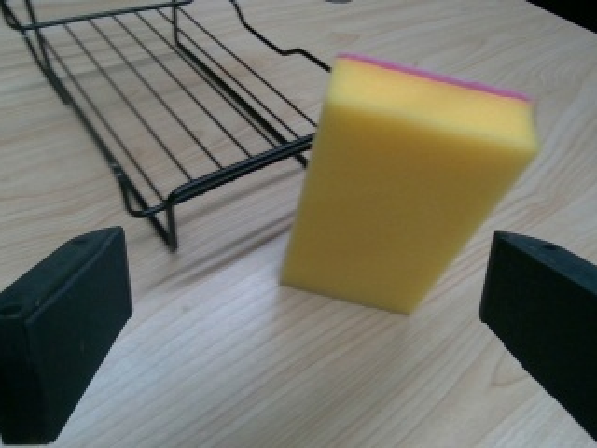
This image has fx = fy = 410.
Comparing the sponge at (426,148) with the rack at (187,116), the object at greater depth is the rack.
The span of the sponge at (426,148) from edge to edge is 6.6 centimeters.
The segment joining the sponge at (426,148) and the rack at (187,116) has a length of 19.4 centimeters.
